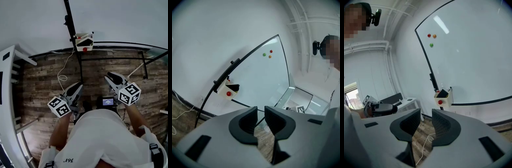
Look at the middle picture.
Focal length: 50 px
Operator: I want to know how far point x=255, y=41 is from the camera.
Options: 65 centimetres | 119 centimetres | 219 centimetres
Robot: 65 centimetres
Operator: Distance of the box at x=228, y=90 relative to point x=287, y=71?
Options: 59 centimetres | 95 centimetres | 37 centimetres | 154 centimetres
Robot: 95 centimetres
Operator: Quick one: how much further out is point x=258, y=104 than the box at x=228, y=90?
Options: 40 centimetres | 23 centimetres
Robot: 40 centimetres
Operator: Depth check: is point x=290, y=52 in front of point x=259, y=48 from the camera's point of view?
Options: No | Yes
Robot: No
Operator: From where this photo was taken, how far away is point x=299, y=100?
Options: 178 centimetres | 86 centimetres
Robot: 178 centimetres
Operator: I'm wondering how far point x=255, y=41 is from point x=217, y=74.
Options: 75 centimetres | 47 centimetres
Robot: 75 centimetres
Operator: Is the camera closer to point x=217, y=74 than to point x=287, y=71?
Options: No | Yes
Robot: Yes
